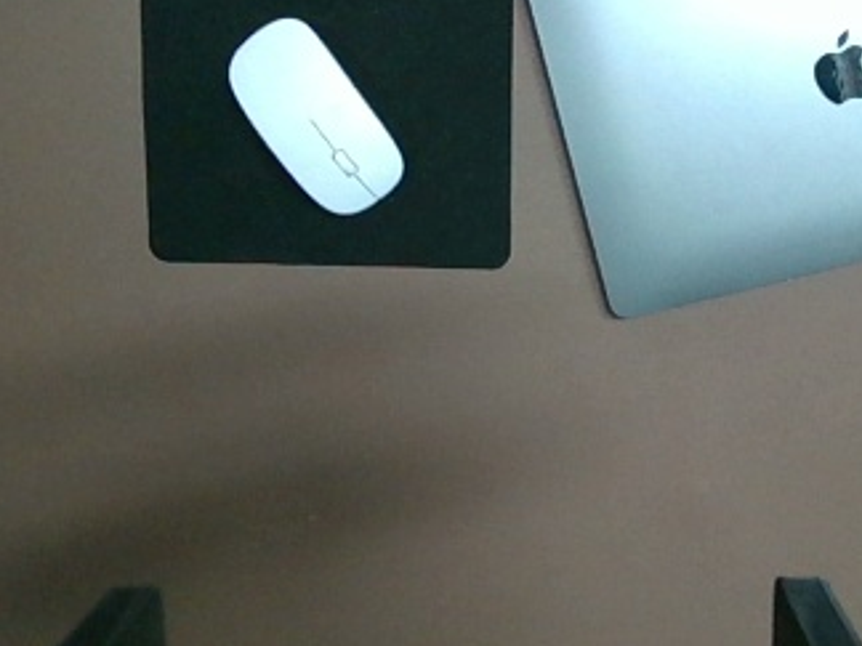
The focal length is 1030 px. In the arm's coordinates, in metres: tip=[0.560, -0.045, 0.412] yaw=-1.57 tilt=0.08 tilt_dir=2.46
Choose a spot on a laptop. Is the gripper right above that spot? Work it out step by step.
Laptop: at (855, 59)
Where the gripper would land: (561, 214)
Gap right in the image: about 0.158 m
Gap up in the image: about 0.083 m
Image right, in the arm's axes = (cos(yaw), sin(yaw)) = (cos(-1.57), sin(-1.57)) = (0.001, -1.000)
Image up, in the arm's axes = (-sin(yaw), cos(yaw)) = (1.000, 0.001)
Move = gap right * image right + gap up * image up = 0.158 * (0.001, -1.000) + 0.083 * (1.000, 0.001) = (0.083, -0.158) m
New position = tip + move = (0.560, -0.045) + (0.083, -0.158) = (0.643, -0.203) m
Length of the move = sqrt(0.083^2 + (-0.158)^2) = 0.178 m
Lined up (within 0.02 m)? 0.178 >= 0.02, so no
